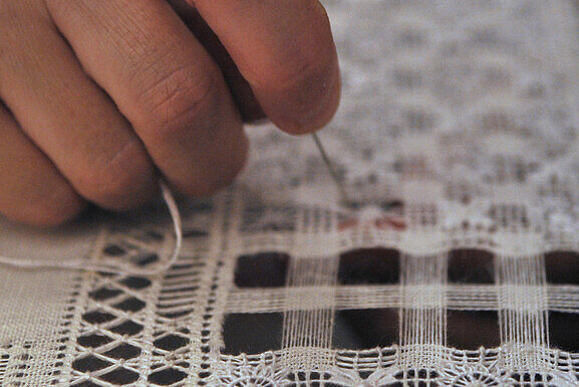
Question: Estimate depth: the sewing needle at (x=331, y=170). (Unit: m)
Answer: about 0.259m

